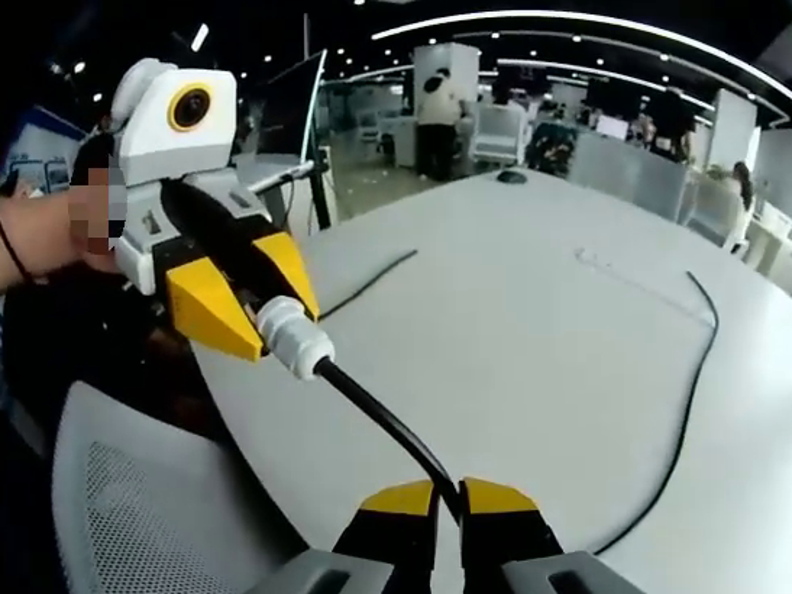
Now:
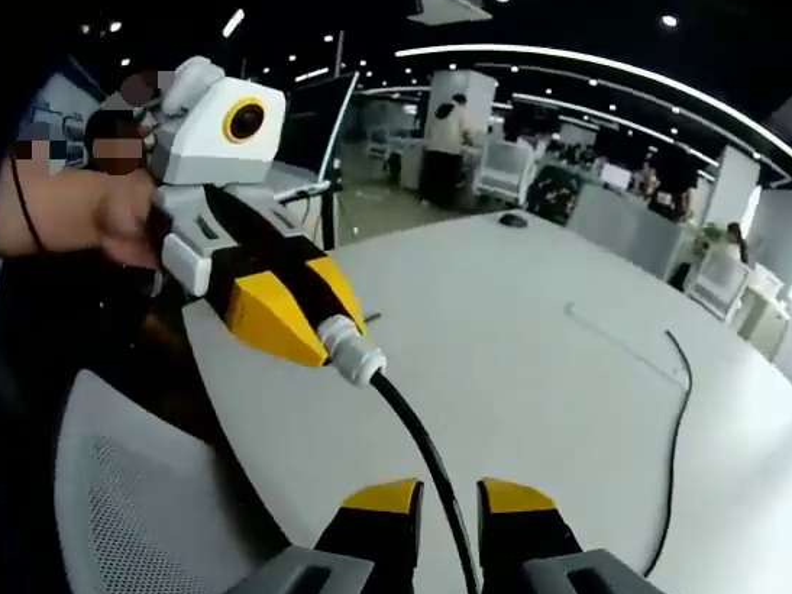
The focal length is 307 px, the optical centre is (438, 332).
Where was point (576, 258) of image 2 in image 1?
[581, 208]
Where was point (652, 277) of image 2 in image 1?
[662, 220]
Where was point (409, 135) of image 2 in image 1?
[398, 114]
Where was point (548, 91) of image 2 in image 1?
[532, 54]
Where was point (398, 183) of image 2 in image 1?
[394, 162]
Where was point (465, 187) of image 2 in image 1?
[462, 156]
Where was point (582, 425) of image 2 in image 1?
[605, 374]
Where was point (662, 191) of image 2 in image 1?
[660, 137]
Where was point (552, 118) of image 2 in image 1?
[540, 78]
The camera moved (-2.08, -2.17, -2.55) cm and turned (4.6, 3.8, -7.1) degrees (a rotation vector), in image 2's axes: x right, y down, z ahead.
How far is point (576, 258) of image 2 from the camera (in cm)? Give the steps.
In image 1: (581, 208)
Lens distortion: too large to triangulate
Estimated depth ~ 83.3 cm
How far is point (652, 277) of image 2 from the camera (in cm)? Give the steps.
In image 1: (662, 220)
Lens distortion: too large to triangulate
Estimated depth ~ 89.1 cm
